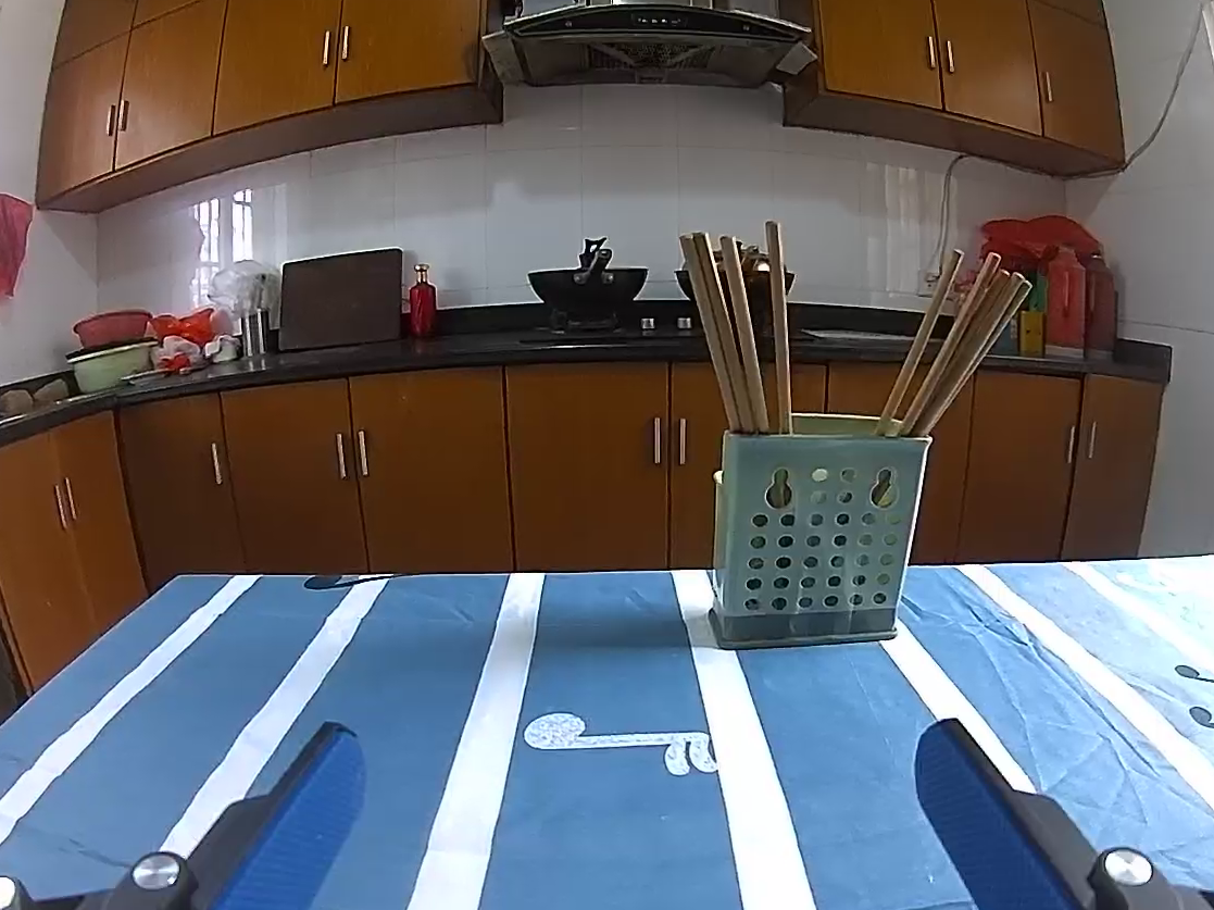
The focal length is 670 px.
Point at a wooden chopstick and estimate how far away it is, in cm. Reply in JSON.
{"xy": [733, 260], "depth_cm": 30.7}
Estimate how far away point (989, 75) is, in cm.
141.8
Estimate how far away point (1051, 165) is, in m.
1.733
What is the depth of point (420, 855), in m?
0.254
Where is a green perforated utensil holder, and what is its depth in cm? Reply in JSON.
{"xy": [817, 510], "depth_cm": 40.2}
